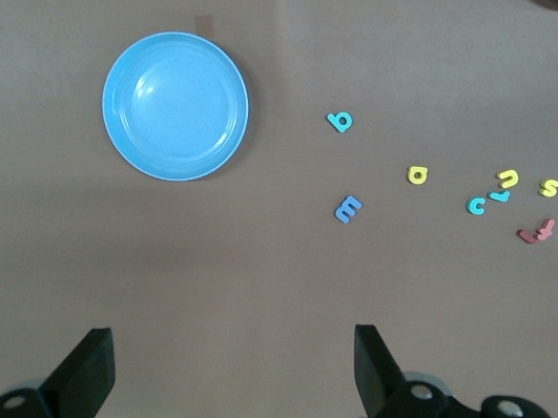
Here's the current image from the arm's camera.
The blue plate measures 0.195 metres across.
